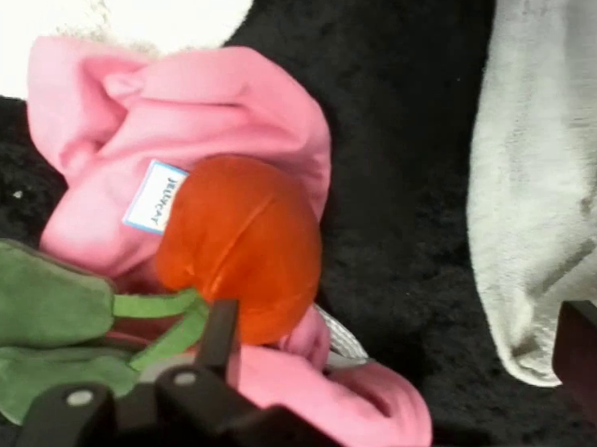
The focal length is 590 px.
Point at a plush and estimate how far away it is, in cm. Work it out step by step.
Location: (241, 242)
Endpoints: (177, 194), (315, 293)
Span in the image = sqrt((315 - 177)^2 + (293 - 194)^2) = 170 px
Real span ≈ 7.1 cm
Distance = focal length * real span / span in the image = 590 * 7.1 / 170 = 24.6 cm
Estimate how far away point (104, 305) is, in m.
0.247
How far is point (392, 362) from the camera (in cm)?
33.6
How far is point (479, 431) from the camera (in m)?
0.345
